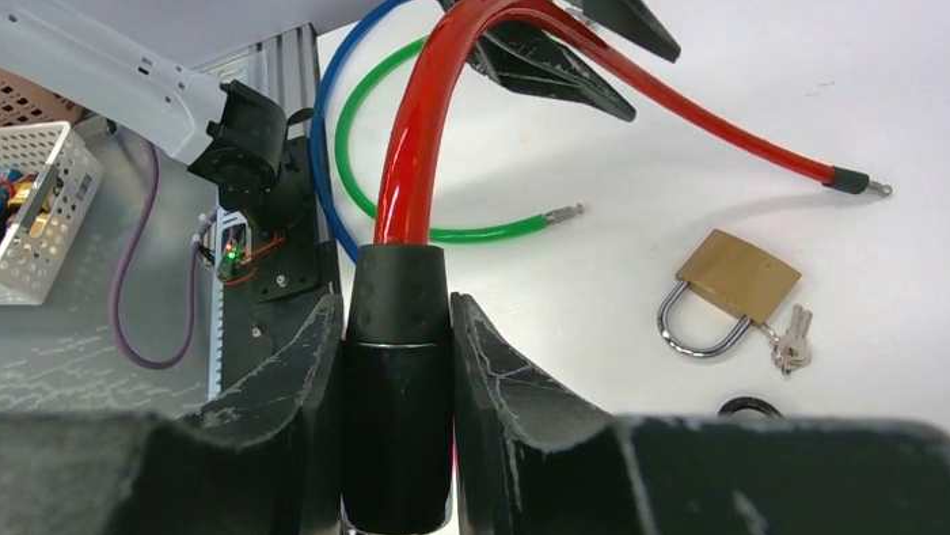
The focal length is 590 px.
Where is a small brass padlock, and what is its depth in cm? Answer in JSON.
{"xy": [740, 279], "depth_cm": 42.4}
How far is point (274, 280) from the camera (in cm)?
56.0
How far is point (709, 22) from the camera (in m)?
0.58
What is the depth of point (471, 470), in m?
0.09
